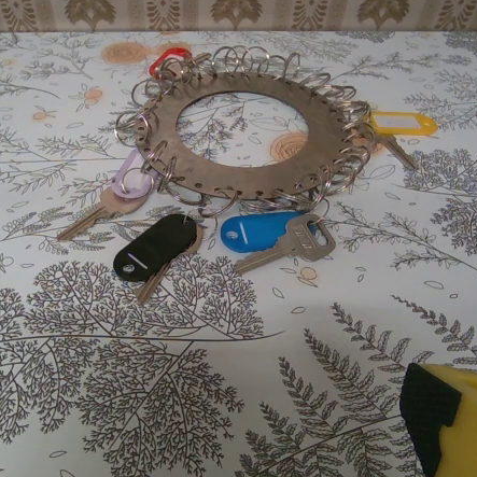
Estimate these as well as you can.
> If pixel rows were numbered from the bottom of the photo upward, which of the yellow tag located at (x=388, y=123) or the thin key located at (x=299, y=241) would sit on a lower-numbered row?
The thin key
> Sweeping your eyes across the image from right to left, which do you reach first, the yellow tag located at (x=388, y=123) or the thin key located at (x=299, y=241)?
The yellow tag
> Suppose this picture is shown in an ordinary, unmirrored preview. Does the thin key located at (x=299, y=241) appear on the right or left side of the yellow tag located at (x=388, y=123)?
Left
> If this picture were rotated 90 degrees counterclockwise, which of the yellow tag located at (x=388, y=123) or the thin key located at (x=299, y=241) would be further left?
The yellow tag
